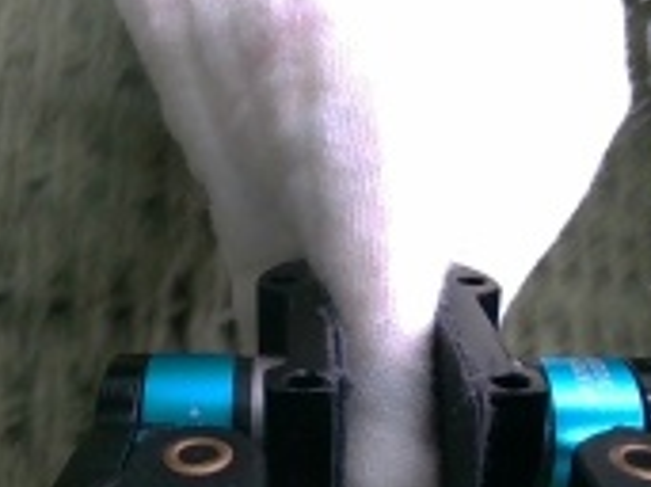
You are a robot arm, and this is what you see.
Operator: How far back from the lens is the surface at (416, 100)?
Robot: 10.0 centimeters
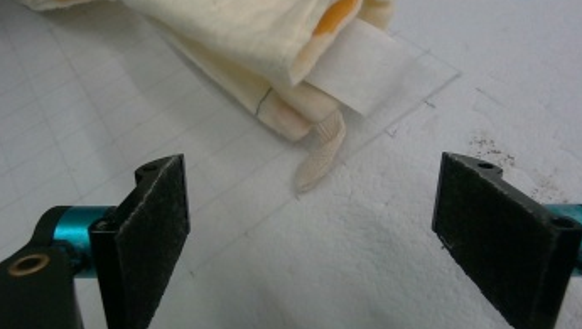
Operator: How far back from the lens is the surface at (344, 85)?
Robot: 14.5 centimeters
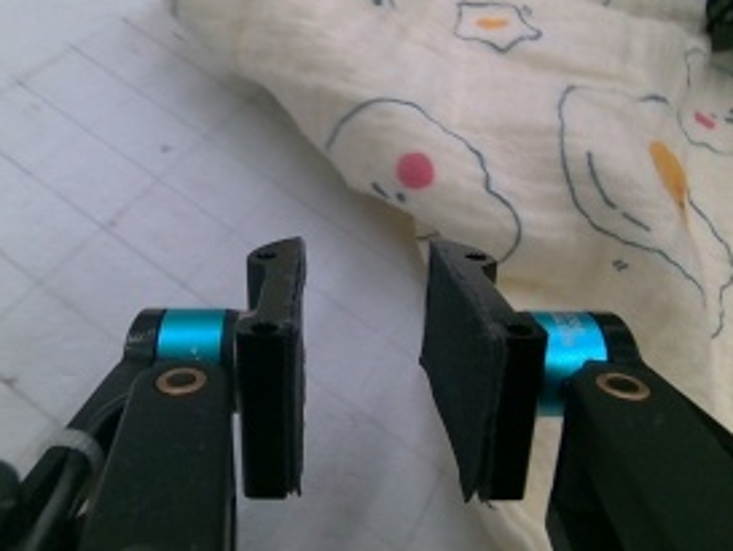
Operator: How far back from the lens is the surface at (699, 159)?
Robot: 21.3 centimeters
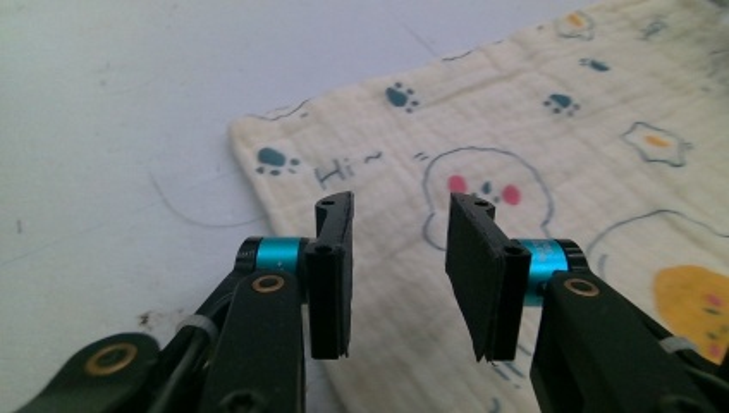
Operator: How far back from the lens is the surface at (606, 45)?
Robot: 21.6 centimeters
